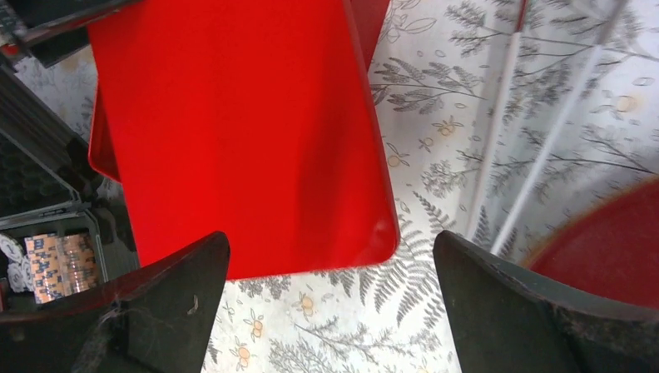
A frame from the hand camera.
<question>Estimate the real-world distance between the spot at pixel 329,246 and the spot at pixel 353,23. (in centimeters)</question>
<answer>about 12.1cm</answer>
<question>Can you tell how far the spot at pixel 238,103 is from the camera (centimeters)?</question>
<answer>about 21.8cm</answer>
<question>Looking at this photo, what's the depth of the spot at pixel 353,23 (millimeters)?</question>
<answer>about 188mm</answer>
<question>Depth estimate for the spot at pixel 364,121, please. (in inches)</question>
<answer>about 7.4in</answer>
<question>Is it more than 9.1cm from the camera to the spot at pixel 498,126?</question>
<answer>yes</answer>
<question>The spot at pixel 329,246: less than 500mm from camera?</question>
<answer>yes</answer>
